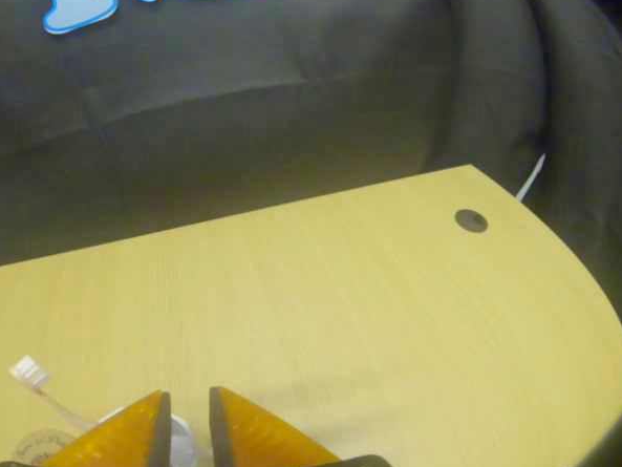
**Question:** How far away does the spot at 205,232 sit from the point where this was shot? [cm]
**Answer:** 48 cm

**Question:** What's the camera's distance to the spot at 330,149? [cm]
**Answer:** 51 cm

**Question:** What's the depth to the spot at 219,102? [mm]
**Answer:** 424 mm

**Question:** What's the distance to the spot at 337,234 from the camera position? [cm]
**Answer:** 47 cm

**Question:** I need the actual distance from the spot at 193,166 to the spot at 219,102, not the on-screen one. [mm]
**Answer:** 112 mm

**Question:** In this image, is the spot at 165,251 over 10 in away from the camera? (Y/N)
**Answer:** Y

